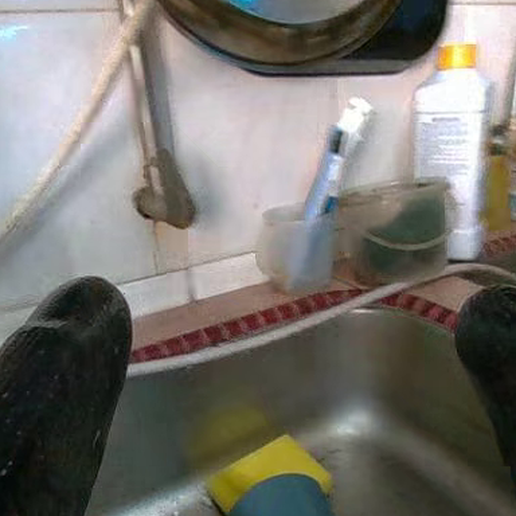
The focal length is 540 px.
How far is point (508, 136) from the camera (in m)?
0.69
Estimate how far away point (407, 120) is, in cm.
63.6
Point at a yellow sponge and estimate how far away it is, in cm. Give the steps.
Location: (281, 457)
Endpoints: (208, 483), (317, 462)
Size in the image = √((317 − 208)² + (483 − 462)²) = 111 px
Physical size ≈ 10.3 cm
Distance from the camera = focal length × physical size / size in the image = 540 × 10.3 / 111 = 50.1 cm
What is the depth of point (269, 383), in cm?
50.7
